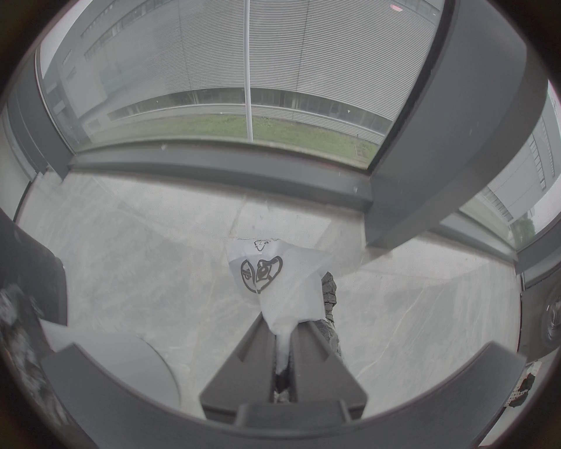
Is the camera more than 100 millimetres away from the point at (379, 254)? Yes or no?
yes
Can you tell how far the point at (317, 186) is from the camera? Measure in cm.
It's about 28.1 centimetres away.
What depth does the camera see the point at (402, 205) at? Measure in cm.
It's about 18.9 centimetres away.
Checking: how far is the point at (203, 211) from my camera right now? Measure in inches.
Around 11.4 inches.
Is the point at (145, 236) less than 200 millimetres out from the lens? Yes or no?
no
